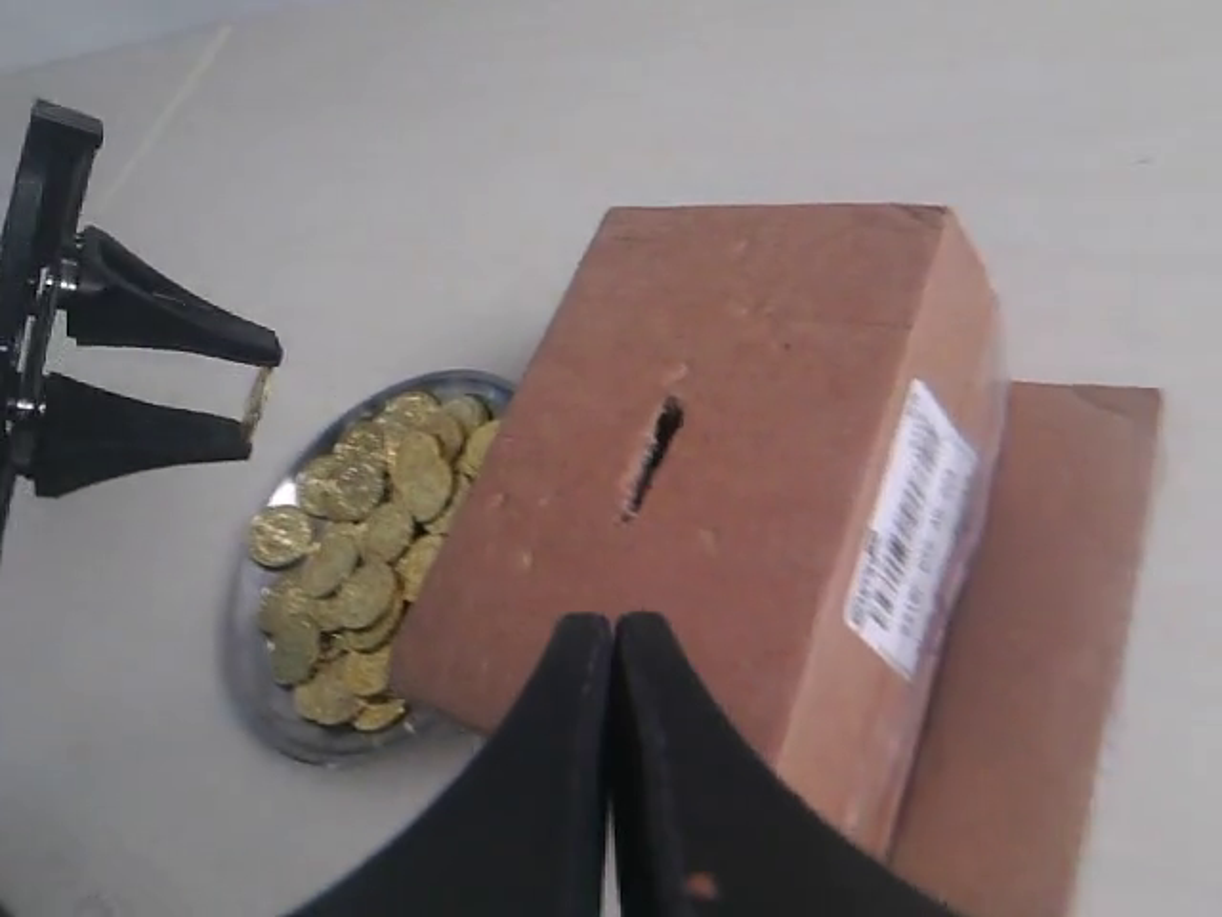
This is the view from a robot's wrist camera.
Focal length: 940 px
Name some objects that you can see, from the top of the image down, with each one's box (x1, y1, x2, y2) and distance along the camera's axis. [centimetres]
brown cardboard box: [395, 204, 1004, 852]; 27.7 cm
brown cardboard box: [890, 384, 1161, 917]; 29.0 cm

